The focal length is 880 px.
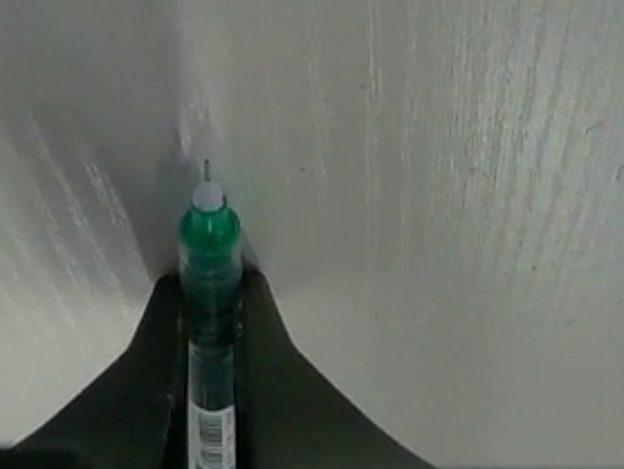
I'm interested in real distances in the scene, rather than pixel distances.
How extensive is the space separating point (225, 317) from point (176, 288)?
0.017m

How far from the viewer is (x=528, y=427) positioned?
204 millimetres

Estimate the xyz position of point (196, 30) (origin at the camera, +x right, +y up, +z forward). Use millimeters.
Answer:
(-14, 24, 103)

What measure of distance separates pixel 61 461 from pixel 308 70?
80mm

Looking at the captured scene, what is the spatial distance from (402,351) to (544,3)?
83 millimetres

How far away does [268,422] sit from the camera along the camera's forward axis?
3.35 inches

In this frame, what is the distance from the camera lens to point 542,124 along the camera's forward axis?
4.83 inches

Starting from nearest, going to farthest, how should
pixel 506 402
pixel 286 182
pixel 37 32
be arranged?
pixel 37 32 → pixel 286 182 → pixel 506 402

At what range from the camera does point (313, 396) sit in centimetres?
9.3

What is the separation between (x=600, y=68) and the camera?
0.115m

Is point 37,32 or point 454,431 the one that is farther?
point 454,431

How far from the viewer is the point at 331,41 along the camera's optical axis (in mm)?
107

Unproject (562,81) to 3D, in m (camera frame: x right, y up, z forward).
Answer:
(0.032, 0.020, 0.117)

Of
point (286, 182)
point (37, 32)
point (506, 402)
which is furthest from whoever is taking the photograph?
point (506, 402)

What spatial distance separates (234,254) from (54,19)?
0.047 m

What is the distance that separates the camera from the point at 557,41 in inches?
4.35

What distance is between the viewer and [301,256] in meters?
0.143

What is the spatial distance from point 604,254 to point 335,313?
0.046 m

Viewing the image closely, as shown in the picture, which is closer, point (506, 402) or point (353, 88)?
point (353, 88)

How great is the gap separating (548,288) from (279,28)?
0.252ft

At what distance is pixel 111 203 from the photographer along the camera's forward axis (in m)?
0.128

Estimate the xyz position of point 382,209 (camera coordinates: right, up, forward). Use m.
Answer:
(0.010, 0.004, 0.135)
